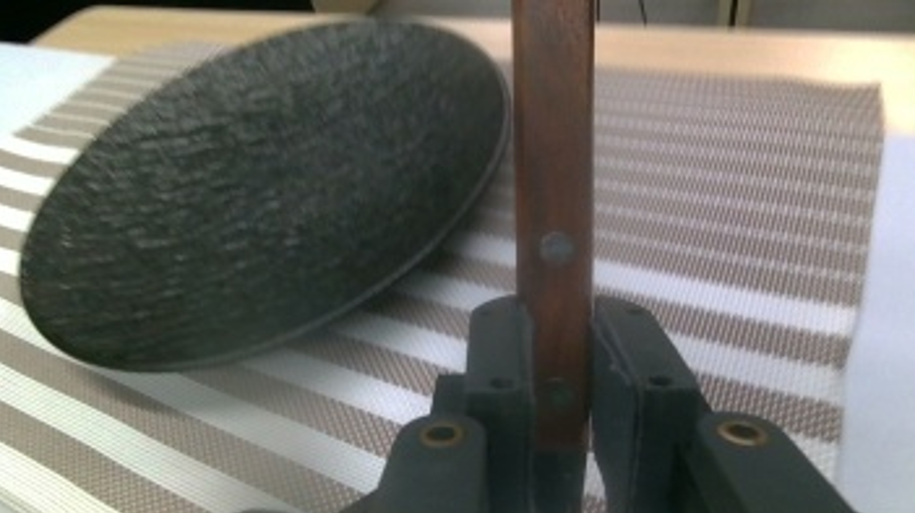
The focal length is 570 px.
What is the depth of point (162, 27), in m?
0.423
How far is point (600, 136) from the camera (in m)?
0.235
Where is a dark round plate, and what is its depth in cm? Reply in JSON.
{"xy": [288, 175], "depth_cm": 24.7}
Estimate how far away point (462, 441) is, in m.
0.069
